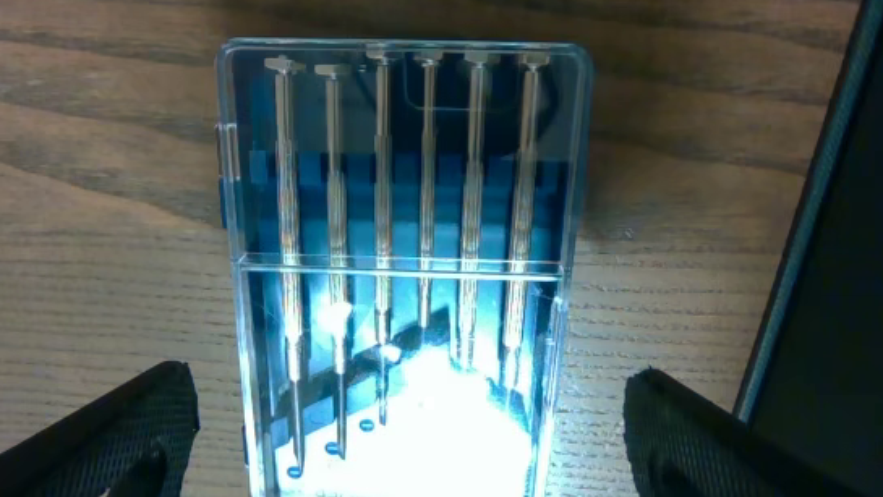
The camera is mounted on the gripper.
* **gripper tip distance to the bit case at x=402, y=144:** 49 millimeters
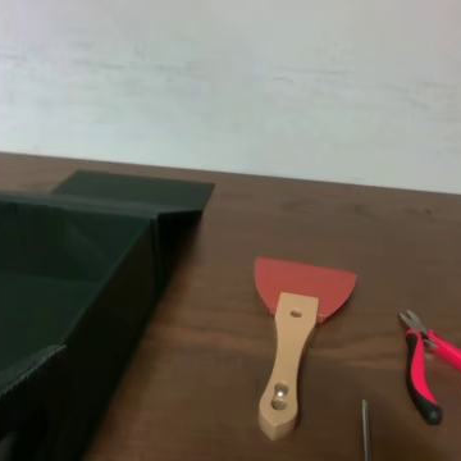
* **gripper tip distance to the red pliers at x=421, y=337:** 279 millimeters
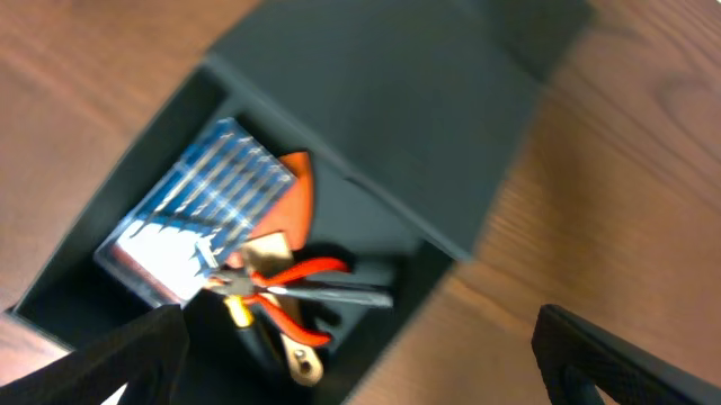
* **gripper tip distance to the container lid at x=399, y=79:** 193 millimeters
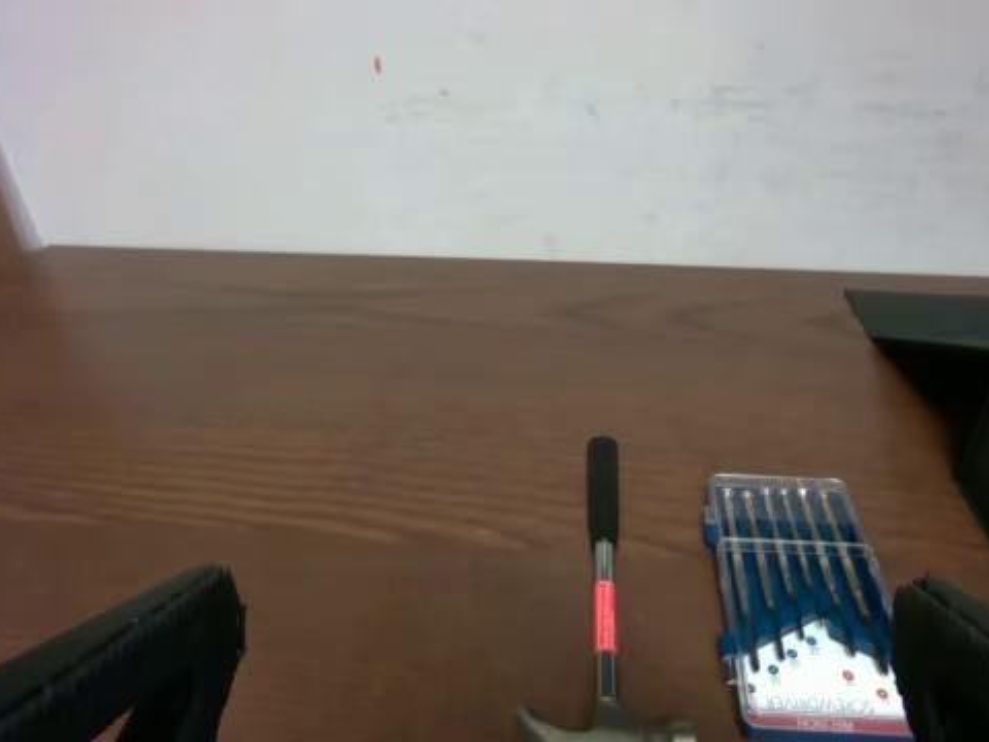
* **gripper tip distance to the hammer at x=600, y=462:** 277 millimeters
